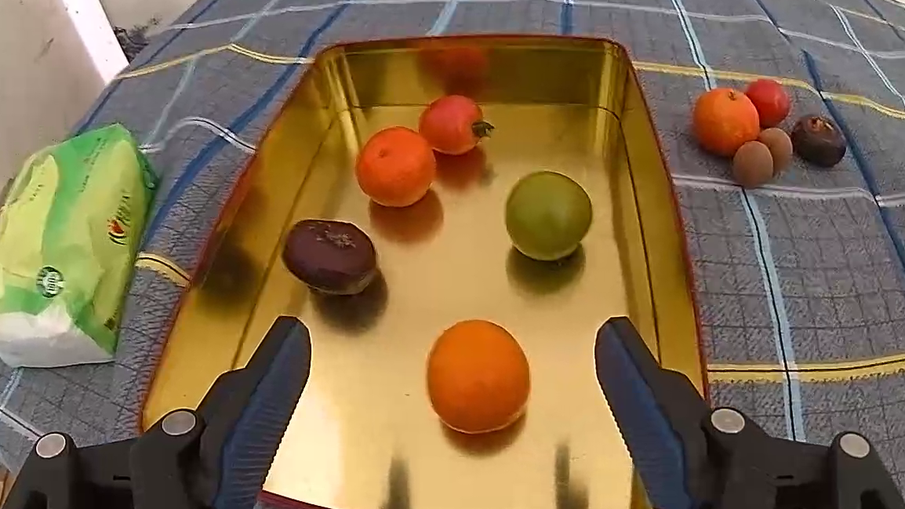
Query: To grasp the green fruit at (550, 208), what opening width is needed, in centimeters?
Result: about 3.6cm
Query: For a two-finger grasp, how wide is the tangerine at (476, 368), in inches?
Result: about 1.3in
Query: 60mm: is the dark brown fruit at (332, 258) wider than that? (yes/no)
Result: no
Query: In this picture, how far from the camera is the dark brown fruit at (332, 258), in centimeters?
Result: about 18.8cm
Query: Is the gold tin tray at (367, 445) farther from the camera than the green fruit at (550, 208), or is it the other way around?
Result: the green fruit
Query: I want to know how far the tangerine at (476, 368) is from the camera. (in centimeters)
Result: about 14.8cm
